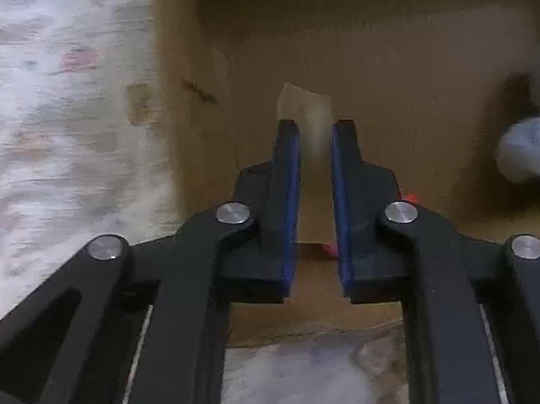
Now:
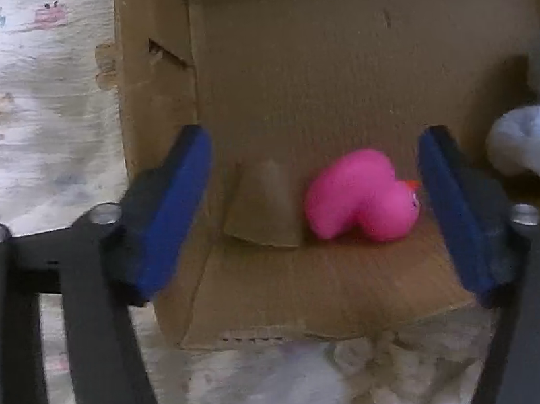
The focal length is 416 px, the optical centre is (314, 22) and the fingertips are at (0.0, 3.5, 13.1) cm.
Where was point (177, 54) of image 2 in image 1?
[208, 91]
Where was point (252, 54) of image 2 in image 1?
[271, 88]
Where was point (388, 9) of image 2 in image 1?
[396, 40]
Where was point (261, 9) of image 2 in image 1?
[277, 47]
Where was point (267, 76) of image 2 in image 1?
[286, 108]
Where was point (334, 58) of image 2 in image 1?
[348, 88]
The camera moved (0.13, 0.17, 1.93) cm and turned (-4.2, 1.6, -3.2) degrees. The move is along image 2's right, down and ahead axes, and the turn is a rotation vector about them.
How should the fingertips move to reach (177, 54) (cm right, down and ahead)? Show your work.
Match in image 1: (208, 91)
Lens distortion: too large to triangulate
Depth ≈ 17.3 cm
Right of the camera ≈ -5.9 cm
Down from the camera ≈ 1.4 cm
Offset = (right, down, depth) − fingertips = (-5.9, 1.4, 17.3) − (0.0, 3.5, 13.1) = (-5.9, -2.1, 4.2) cm
Between the fingers? no
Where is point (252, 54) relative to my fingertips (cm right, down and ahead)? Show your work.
Match in image 1: (271, 88)
Lens distortion: small
With the camera's turn undone = (271, 88) rotated by (4.2, -1.6, 3.2) degrees = (257, 54)
Disparity in x = 257 − 252 = 5 px, too small to triangulate
Depth ≈ 20.9 cm
Right of the camera = (x − centre x) × depth ÷ focal length = (252 − 314) × 20.9 ÷ 416 = -3.1 cm
Down from the camera = (y − centre y) × depth ÷ focal length = (54 − 22) × 20.9 ÷ 416 = 1.6 cm
Offset = (right, down, depth) − fingertips = (-3.1, 1.6, 20.9) − (0.0, 3.5, 13.1) = (-3.1, -1.9, 7.8) cm
Between the fingers? no
